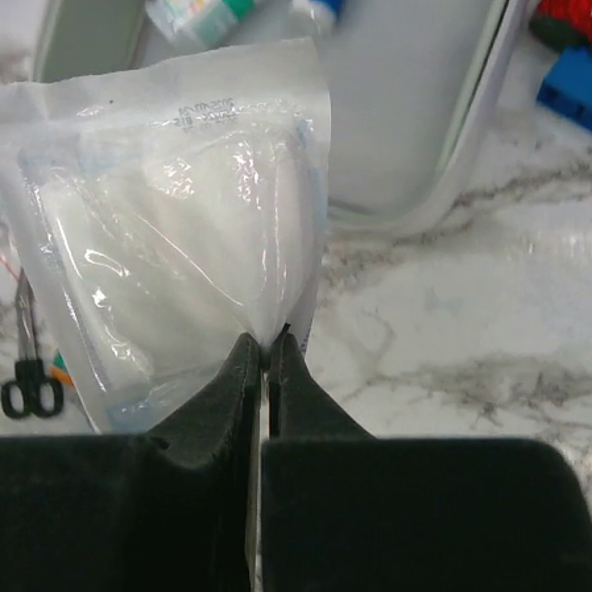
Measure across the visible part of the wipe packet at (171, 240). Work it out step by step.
Real size ≈ 8.8 cm
Opposite edges: (24, 266), (324, 215)
Size in the image = √((324 − 24)² + (266 − 215)²) = 304 px
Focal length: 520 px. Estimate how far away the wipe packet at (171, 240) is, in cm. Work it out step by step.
Depth = focal length × real size / size in the image = 520 × 8.8 / 304 = 15.1 cm
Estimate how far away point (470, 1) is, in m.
0.303
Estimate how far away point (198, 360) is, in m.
0.150
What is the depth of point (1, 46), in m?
0.423
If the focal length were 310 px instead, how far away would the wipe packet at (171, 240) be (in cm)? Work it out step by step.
Depth = focal length × real size / size in the image = 310 × 8.8 / 304 = 9.0 cm
